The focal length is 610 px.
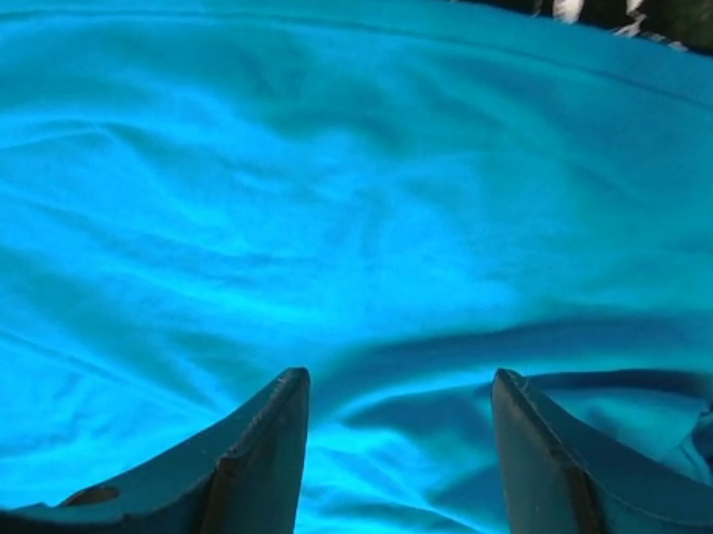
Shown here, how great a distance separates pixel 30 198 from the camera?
0.682ft

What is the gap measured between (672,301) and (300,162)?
0.12 meters

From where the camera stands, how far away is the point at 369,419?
0.718 feet

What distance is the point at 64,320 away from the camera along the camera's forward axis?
0.764ft

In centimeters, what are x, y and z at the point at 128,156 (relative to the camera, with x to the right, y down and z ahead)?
(-6.8, -3.3, 18.9)

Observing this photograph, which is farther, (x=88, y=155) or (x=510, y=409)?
(x=88, y=155)

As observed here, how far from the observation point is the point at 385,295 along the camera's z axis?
20.6cm

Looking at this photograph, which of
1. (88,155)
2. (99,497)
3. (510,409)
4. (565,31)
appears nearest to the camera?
(99,497)

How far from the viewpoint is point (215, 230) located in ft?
0.66

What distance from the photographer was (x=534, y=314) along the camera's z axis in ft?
0.65

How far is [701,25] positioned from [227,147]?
0.13m

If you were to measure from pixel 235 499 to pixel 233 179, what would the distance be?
0.391 ft

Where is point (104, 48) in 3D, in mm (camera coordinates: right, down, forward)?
(-66, -57, 168)

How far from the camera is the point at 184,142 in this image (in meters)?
0.18

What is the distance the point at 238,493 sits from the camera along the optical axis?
0.284 ft

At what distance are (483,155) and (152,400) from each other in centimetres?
17.5

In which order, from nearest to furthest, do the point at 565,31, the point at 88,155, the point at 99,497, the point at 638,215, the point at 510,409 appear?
the point at 99,497 < the point at 510,409 < the point at 565,31 < the point at 638,215 < the point at 88,155

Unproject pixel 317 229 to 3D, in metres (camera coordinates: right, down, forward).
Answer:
(-0.012, -0.012, 0.194)

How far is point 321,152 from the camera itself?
0.18 m

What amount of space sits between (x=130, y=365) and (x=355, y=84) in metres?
0.14

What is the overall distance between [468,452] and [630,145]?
0.409ft

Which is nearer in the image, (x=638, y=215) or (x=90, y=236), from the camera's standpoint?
(x=638, y=215)
